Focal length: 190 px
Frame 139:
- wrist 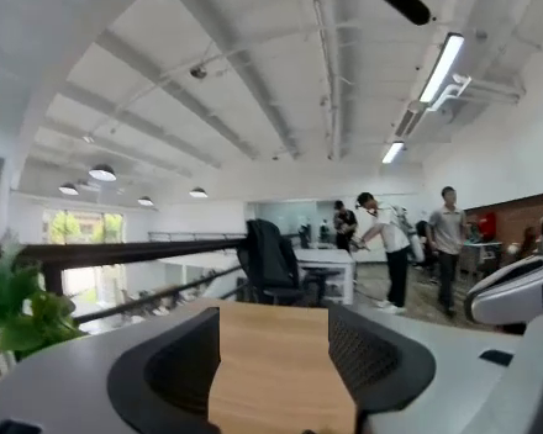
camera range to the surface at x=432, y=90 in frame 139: 1.7 m.
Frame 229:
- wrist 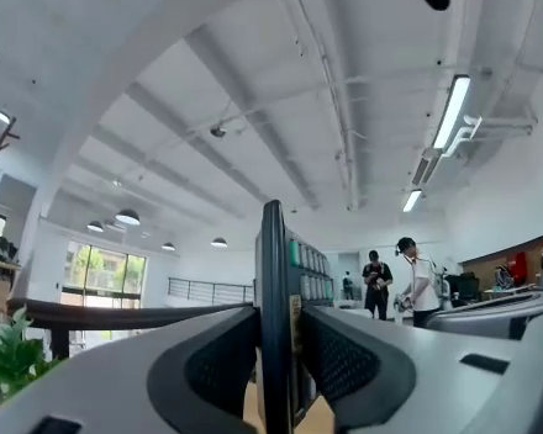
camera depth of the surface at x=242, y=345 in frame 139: 0.4 m.
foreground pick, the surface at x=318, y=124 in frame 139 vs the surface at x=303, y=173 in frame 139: The surface at x=318, y=124 in frame 139.
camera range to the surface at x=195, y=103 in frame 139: 3.5 m.
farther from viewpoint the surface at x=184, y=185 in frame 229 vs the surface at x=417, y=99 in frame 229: The surface at x=184, y=185 in frame 229.
